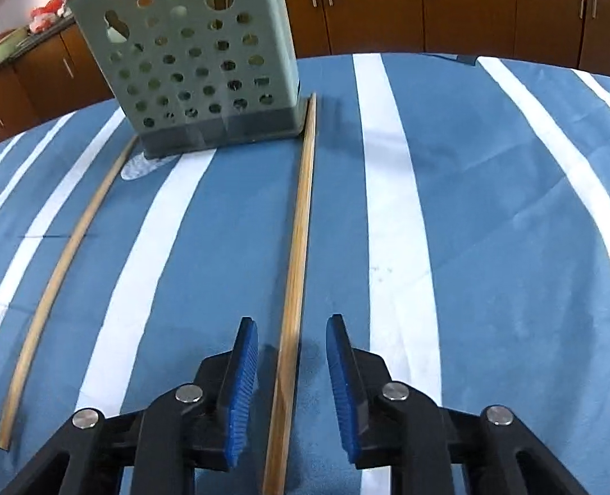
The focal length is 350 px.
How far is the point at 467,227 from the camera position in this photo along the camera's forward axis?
160mm

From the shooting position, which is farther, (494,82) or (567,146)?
(494,82)

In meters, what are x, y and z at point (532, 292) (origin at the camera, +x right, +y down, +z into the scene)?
(0.102, 0.020, 0.131)

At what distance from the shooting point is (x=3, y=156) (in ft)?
1.19

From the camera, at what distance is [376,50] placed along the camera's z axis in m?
1.19

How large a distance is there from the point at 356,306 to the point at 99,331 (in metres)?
0.13

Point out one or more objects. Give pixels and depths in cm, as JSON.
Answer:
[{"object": "holder", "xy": [204, 67], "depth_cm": 18.9}]

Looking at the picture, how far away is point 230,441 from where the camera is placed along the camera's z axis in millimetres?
67

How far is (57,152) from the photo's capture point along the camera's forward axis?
11.99 inches

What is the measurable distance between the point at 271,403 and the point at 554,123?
27.3 cm

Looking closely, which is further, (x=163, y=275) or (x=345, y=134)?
(x=345, y=134)

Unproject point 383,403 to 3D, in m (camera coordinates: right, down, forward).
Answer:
(0.019, 0.037, 0.076)

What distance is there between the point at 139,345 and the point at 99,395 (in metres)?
0.03

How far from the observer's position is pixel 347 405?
3.11 inches

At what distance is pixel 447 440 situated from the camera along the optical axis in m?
0.06

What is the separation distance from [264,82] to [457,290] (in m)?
0.17

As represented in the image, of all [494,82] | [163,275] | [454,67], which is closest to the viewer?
[163,275]

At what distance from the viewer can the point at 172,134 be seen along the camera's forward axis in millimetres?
232
